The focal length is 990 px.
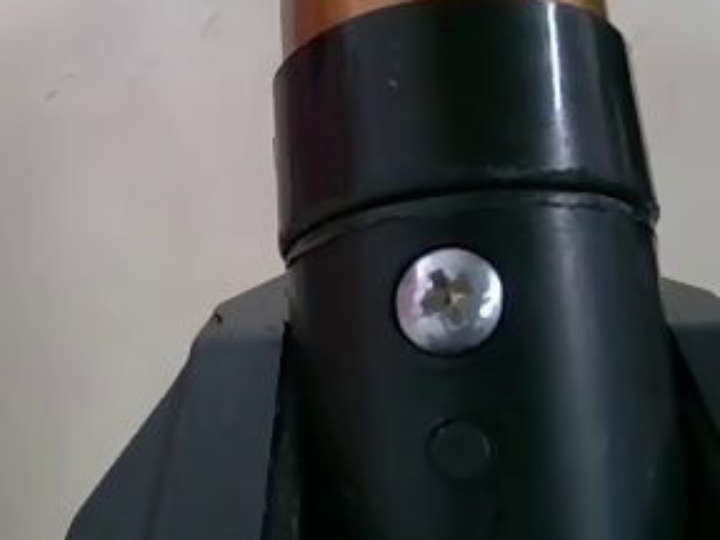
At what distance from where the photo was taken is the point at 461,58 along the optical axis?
7.2 cm

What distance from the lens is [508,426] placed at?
6.6 centimetres

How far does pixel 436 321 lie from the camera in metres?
0.069

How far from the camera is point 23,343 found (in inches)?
6.21

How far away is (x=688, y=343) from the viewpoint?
0.076 metres

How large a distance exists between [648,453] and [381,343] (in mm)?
20

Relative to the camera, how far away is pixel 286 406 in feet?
0.242

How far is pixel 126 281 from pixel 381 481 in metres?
0.109

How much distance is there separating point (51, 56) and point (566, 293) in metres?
0.159

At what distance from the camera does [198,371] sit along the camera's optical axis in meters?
0.074

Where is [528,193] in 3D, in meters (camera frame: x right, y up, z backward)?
(0.012, 0.005, -0.070)

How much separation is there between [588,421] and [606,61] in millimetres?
29

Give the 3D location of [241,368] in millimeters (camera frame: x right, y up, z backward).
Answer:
(-9, -7, -74)

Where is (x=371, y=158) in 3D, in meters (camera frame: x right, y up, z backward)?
(0.001, 0.008, -0.072)

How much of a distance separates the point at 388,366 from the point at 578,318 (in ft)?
0.044

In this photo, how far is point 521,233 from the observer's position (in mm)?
69

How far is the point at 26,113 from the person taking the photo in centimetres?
19.0
